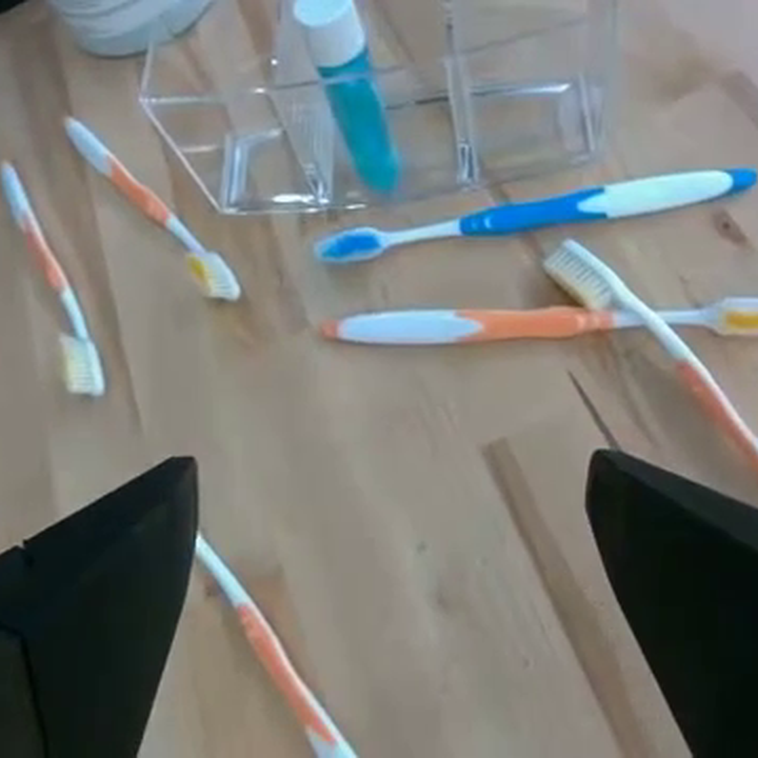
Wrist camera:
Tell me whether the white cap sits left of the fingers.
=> yes
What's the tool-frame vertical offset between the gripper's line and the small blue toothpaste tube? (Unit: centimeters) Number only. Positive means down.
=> -6
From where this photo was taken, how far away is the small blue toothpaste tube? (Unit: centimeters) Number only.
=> 29
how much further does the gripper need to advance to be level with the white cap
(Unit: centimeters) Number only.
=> 19
